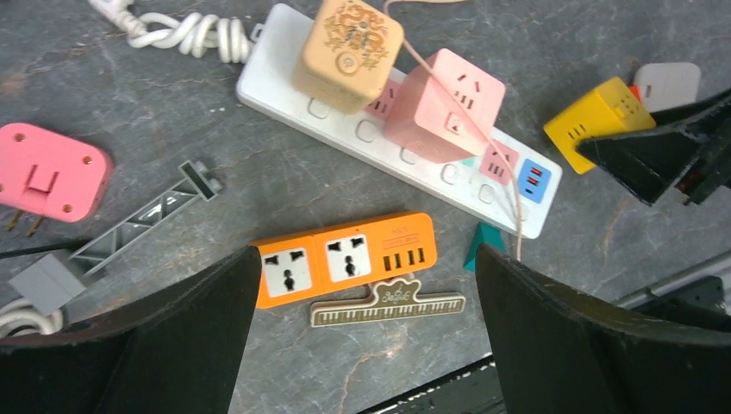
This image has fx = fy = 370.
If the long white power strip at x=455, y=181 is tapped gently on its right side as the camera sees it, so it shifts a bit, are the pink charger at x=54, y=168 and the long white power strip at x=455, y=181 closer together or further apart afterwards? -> closer together
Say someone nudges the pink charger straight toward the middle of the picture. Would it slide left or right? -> right
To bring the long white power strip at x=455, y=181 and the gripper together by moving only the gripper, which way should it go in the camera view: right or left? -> right
